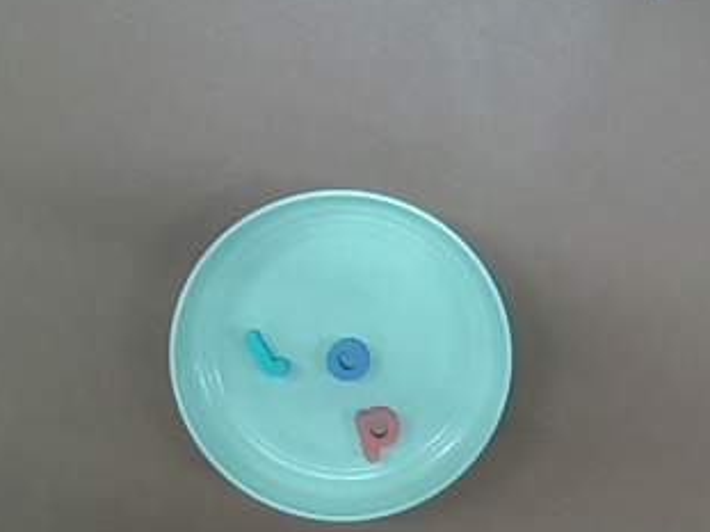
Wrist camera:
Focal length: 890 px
Input: Not the length, the width: how wide is the plate near (x=336, y=304)?
1) 19.7 centimetres 2) 28.6 centimetres
Output: 1
